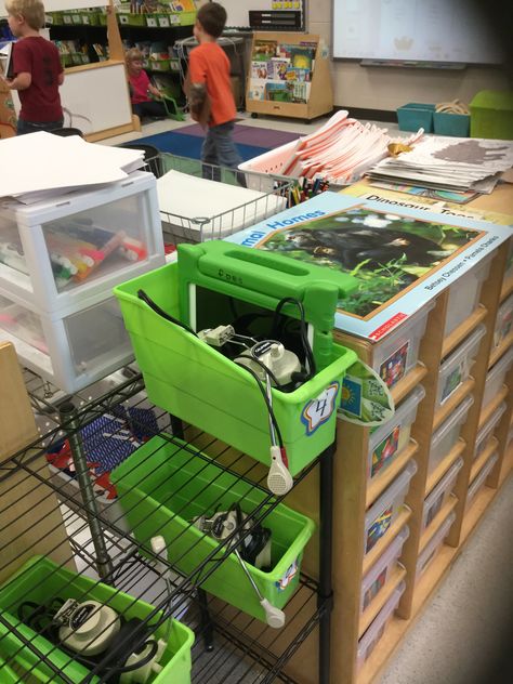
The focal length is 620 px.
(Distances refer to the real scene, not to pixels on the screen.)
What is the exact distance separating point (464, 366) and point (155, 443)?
686mm

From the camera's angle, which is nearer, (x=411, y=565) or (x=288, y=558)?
(x=288, y=558)

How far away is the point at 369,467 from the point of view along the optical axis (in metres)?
1.08

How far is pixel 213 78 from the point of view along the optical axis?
319 cm

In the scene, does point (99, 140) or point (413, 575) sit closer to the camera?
point (413, 575)

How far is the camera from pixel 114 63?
5.41 meters

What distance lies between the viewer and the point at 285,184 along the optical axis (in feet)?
4.81

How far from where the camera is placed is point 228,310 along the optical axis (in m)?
1.10

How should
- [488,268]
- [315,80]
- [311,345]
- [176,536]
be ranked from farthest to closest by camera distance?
[315,80], [488,268], [176,536], [311,345]

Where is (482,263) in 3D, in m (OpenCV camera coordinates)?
(0.42, -0.15, 1.15)

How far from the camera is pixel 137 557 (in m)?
1.01

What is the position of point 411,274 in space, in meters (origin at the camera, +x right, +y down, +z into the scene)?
(0.26, -0.11, 1.04)

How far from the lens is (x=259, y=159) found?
5.48 feet

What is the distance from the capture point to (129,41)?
6.75 m

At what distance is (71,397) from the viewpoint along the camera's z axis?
103 centimetres

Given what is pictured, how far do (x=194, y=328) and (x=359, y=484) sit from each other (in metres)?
0.38

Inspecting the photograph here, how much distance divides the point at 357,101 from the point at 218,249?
5.16 meters

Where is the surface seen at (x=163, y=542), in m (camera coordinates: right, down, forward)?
(-0.15, 0.32, 0.98)

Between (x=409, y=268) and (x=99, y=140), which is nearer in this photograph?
(x=409, y=268)

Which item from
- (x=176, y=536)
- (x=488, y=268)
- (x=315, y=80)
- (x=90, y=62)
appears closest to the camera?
(x=176, y=536)

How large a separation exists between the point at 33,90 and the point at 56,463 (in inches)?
104

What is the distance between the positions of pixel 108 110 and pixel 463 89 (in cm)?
567

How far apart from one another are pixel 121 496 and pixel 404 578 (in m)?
0.72
